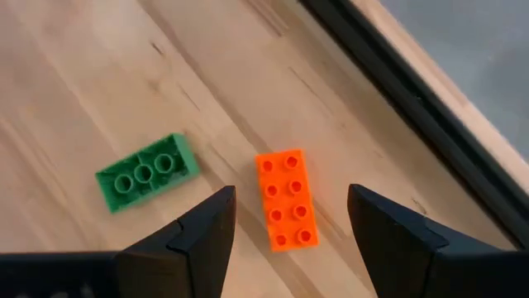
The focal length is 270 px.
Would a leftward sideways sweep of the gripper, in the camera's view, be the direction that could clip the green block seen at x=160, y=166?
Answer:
yes
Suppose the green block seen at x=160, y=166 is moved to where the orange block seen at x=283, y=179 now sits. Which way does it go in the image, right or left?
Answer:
right
